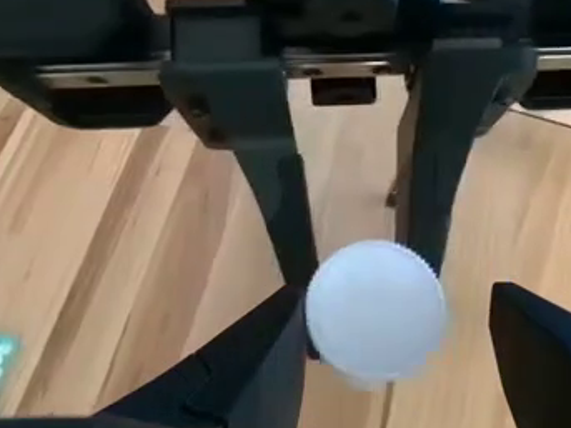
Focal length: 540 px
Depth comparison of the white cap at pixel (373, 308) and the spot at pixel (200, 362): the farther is the white cap at pixel (373, 308).
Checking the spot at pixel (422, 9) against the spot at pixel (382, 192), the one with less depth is the spot at pixel (422, 9).
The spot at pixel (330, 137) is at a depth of 45 centimeters.
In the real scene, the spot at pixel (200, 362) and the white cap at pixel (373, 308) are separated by 4 centimeters, point to point.
